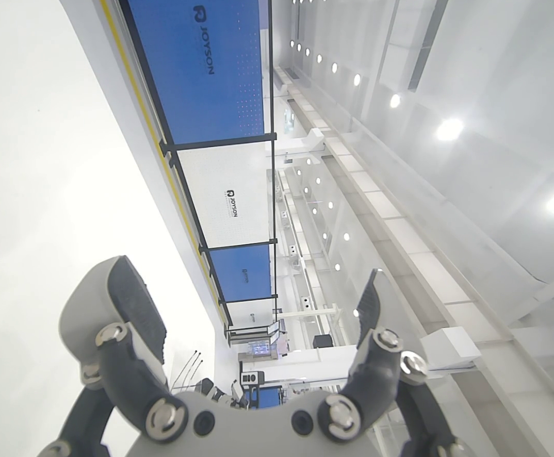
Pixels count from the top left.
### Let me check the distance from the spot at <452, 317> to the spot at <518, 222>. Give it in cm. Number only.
130

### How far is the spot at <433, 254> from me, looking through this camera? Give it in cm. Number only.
363

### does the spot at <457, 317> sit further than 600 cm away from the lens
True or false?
false

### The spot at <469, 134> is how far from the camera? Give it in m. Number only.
2.90

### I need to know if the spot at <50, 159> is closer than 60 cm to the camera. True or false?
true

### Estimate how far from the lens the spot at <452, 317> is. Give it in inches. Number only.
120

